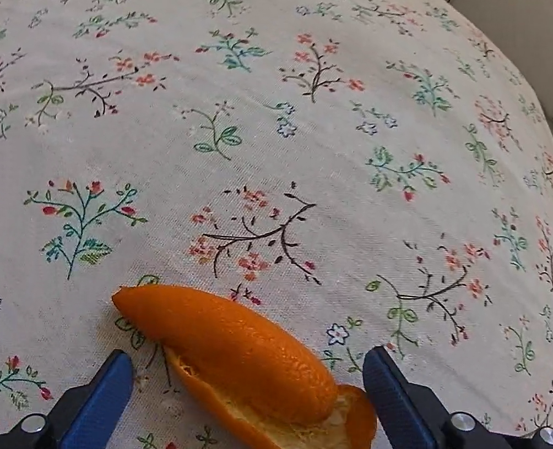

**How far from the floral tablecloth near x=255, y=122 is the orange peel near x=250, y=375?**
Roughly 11.6 centimeters in a straight line.

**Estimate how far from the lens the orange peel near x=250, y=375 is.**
Depth: 9.8 centimeters.

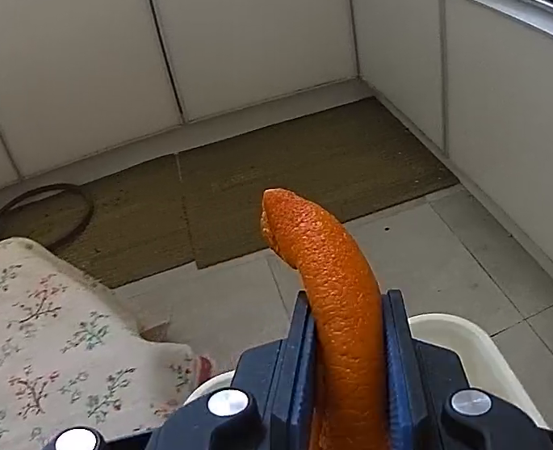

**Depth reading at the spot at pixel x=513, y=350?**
Its depth is about 59.4 centimeters.

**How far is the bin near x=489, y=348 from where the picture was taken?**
About 31.6 centimeters from the camera.

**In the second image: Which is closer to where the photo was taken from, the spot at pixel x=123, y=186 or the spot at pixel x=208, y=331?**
It looks like the spot at pixel x=208, y=331 is nearer.

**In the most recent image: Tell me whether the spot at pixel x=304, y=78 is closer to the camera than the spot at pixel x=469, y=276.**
no

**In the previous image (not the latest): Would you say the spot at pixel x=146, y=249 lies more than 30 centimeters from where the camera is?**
no

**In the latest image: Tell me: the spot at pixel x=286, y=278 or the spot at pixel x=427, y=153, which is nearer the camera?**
The spot at pixel x=286, y=278, I think.

